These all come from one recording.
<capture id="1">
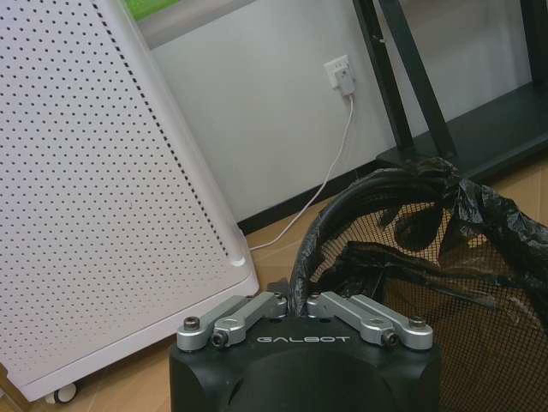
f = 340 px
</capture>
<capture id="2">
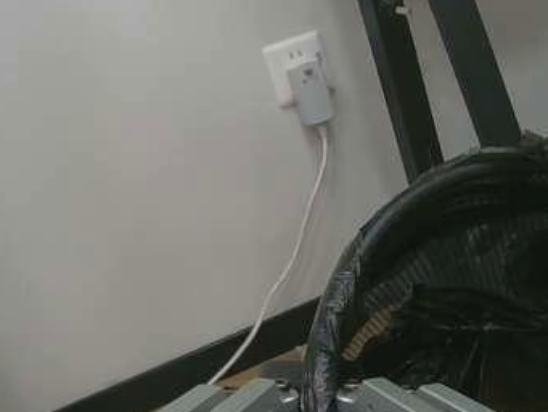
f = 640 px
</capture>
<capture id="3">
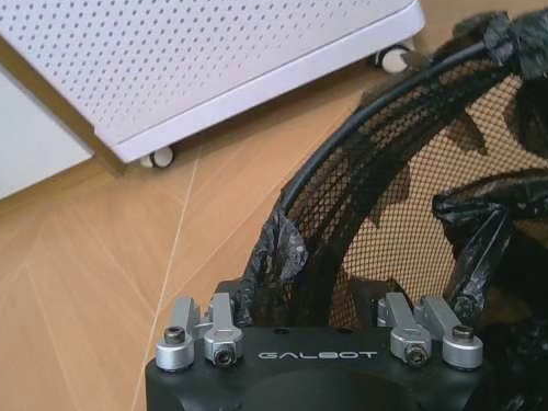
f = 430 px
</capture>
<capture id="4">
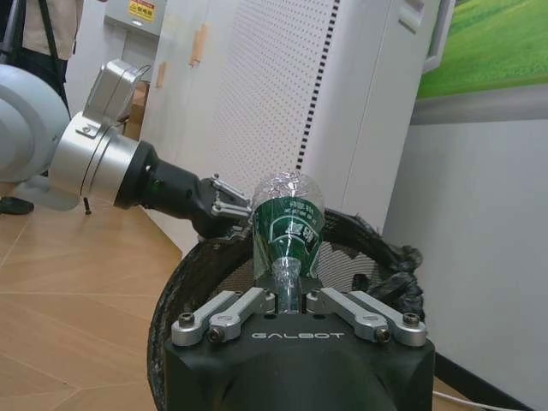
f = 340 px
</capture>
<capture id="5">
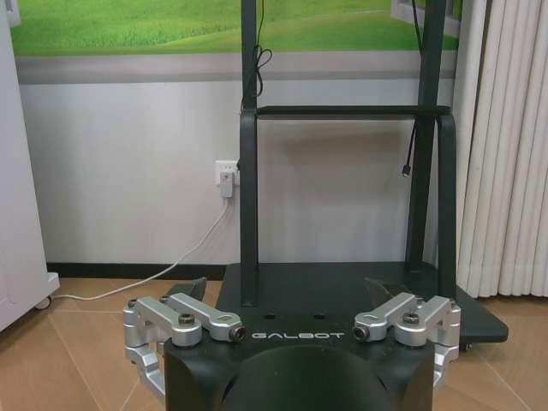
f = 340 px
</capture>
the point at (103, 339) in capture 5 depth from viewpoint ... 0.880 meters.
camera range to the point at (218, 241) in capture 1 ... 0.712 meters.
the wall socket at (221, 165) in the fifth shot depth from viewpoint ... 1.137 meters.
